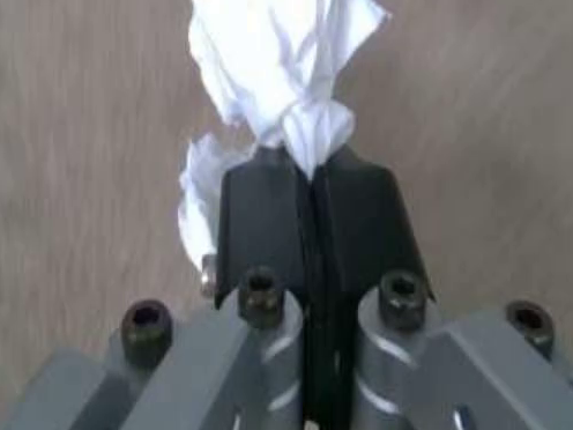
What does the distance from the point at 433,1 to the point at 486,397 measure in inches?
8.26

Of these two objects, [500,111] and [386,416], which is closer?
[386,416]

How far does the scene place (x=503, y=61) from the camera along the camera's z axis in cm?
25.7

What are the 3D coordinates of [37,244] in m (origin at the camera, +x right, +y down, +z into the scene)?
(-0.106, 0.009, 0.233)

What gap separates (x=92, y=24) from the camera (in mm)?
253

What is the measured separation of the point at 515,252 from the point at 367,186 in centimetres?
14.5

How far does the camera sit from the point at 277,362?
9.4 centimetres

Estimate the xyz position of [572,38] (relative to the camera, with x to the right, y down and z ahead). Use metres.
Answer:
(0.131, -0.061, 0.262)

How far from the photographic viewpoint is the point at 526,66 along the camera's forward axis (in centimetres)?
25.7

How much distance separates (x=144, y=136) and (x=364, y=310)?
0.169 meters

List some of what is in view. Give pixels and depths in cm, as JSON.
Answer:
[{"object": "white tissue", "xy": [282, 14], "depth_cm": 12.5}]

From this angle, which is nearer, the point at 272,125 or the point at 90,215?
the point at 272,125

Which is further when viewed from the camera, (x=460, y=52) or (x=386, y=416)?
(x=460, y=52)

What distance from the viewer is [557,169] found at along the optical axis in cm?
24.9

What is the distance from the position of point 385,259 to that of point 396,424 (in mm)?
22

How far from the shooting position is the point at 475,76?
0.255 metres

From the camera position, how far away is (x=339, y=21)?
0.429 feet

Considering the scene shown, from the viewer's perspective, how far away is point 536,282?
0.787 ft
